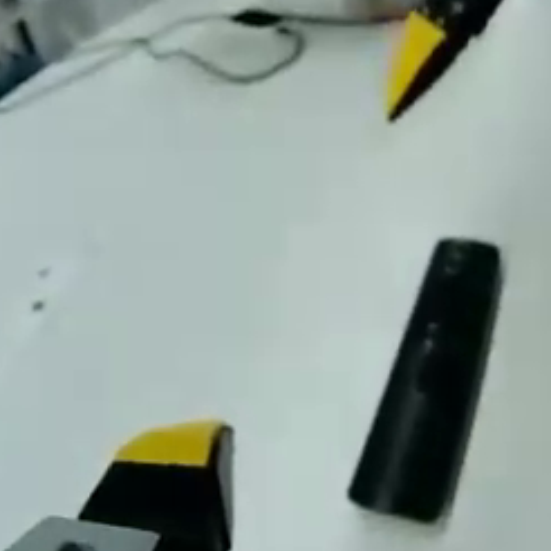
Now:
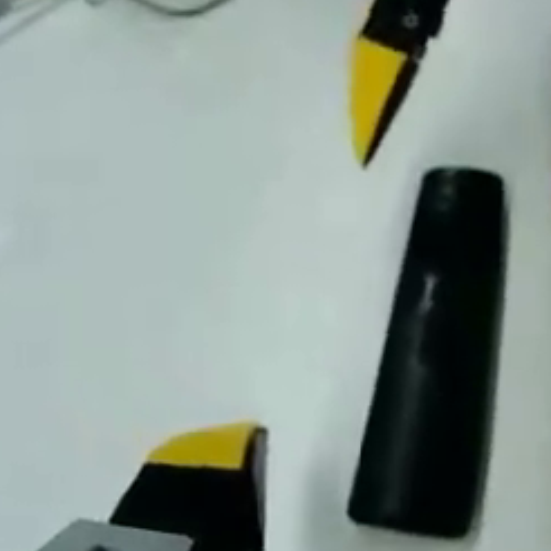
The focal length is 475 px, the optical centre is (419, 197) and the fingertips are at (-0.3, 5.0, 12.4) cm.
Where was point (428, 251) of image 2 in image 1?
[433, 303]
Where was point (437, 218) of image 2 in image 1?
[444, 278]
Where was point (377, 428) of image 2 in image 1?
[379, 434]
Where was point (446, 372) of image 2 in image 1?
[438, 394]
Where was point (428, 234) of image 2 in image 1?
[435, 290]
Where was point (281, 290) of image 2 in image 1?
[317, 324]
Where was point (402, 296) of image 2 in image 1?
[409, 337]
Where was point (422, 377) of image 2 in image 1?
[419, 399]
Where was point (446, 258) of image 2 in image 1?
[447, 309]
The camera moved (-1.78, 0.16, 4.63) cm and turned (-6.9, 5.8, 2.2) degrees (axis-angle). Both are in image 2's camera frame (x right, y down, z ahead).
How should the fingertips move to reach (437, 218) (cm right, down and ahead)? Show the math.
In image 1: (444, 278)
Lens distortion: small
Corrected for the turn = (444, 278) rotated by (6.9, -5.8, -2.2) degrees = (398, 220)
Disparity in x = 398 − 437 = -39 px
Pixels from centre = 398 − 419 = -21 px
Depth = (focal length × move right − pixels from centre × move ahead) / disparity = (475 × (-1.78) − (-21) × 4.63) / (-39) = (-845.5 − (-97.23)) / (-39) = -748.27 / (-39) = 19.2 cm
Right of the camera = (x − centre x) × depth / focal length = (437 − 419) × 19.2 / 475 = 0.7 cm
Down from the camera = (y − centre y) × depth / focal length = (218 − 197) × 19.2 / 475 = 0.8 cm
Offset = (right, down, depth) − fingertips = (0.7, 0.8, 19.2) − (-0.3, 5.0, 12.4) = (1.0, -4.2, 6.8) cm
Would the fingertips close on that exact spot? no
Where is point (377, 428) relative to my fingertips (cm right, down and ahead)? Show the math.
In image 1: (379, 434)
Lens distortion: too large to triangulate
Estimated depth ≈ 14.2 cm
Right of the camera ≈ -1.4 cm
Down from the camera ≈ 7.6 cm
Offset = (right, down, depth) − fingertips = (-1.4, 7.6, 14.2) − (-0.3, 5.0, 12.4) = (-1.1, 2.6, 1.8) cm
Would the fingertips close on that exact spot? no
